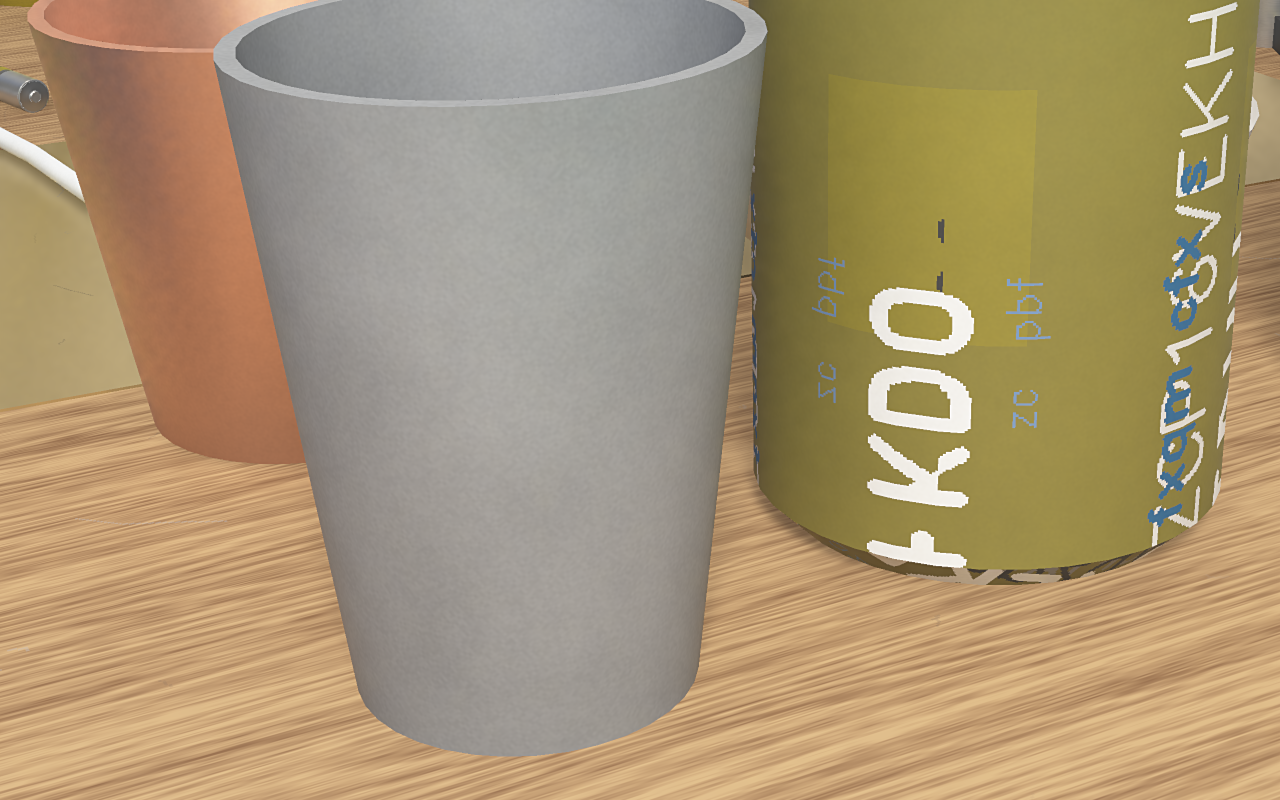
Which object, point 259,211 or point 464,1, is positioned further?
point 464,1

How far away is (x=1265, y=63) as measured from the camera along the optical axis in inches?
26.64

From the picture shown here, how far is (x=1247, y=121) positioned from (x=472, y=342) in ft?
0.471

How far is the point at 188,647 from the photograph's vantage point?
0.349m

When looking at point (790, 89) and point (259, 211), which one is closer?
point (259, 211)

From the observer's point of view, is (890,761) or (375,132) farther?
(890,761)

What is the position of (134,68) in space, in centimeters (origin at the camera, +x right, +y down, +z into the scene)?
(-8.8, -5.8, 37.4)

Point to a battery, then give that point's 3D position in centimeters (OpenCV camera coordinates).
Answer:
[22,91], at (-19.0, -9.5, 66.2)

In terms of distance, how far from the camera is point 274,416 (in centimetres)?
40.8

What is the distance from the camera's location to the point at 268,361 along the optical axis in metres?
0.401

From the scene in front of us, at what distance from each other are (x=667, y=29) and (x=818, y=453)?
0.078m

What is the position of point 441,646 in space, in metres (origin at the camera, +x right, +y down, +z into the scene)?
(-0.029, 0.035, 0.308)

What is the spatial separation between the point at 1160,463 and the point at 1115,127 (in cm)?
6.0

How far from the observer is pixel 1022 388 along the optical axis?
0.340 m

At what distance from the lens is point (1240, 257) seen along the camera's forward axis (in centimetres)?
50.9

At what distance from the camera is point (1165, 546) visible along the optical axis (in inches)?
14.63

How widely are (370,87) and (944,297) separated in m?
0.095

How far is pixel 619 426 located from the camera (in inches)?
11.55
